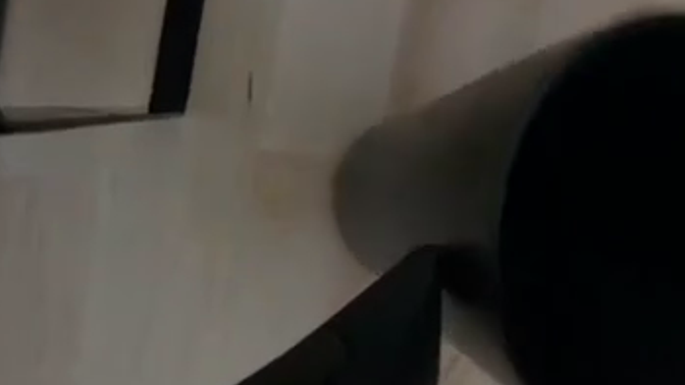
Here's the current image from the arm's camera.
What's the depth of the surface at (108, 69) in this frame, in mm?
211 mm

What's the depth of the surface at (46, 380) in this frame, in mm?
222 mm

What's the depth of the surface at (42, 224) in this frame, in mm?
215 mm

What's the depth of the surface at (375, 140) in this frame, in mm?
191 mm

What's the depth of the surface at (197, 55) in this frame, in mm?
214 mm

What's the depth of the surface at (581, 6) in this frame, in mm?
225 mm

